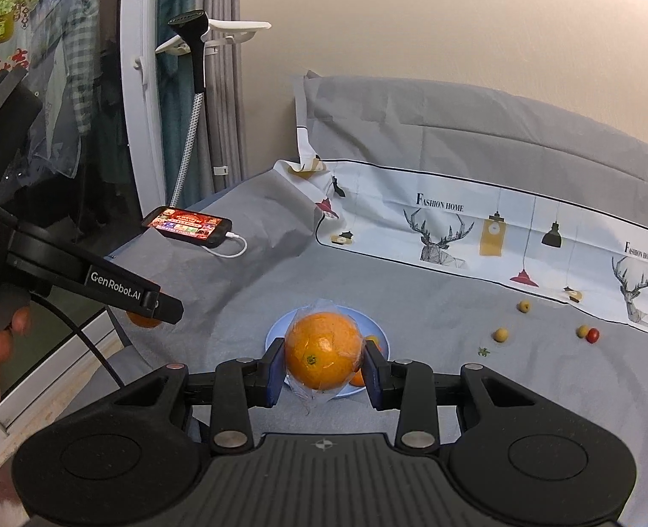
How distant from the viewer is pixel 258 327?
0.541 metres

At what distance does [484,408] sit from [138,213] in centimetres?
138.4

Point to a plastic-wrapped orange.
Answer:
(323, 350)

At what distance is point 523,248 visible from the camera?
70.9 cm

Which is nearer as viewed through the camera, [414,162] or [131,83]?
[414,162]

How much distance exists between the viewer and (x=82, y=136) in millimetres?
1092

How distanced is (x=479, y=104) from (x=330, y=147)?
0.420m

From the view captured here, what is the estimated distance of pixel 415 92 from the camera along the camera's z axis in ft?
2.365

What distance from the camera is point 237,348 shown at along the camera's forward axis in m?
0.500

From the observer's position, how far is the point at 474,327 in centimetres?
55.6

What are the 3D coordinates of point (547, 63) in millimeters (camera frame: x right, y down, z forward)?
(632, -576, 601)

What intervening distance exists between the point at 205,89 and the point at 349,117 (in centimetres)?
43.8

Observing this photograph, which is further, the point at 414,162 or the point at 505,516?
the point at 414,162

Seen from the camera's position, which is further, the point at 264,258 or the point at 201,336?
the point at 264,258

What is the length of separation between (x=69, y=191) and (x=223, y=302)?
129.7 centimetres

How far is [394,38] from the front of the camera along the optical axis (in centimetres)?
77.9

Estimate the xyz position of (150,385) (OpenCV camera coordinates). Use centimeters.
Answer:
(-5.0, 3.5, 7.7)

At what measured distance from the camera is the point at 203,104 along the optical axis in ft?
2.792
